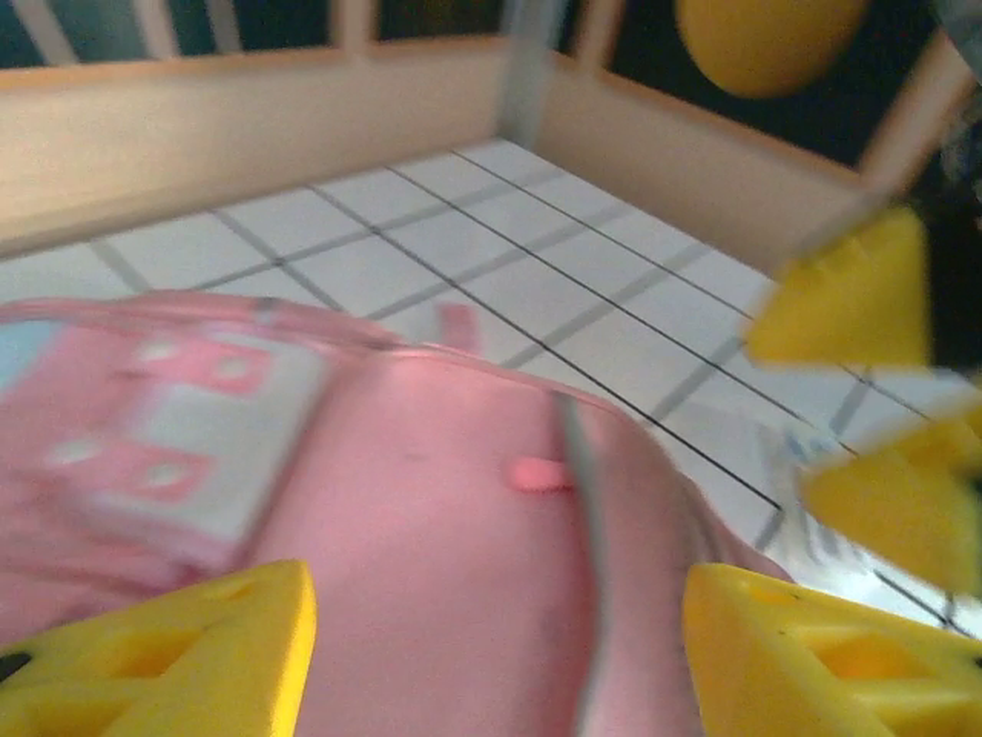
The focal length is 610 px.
How far the fingers are from the bag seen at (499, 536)? Answer in meters. A rough figure will do. 0.12m.
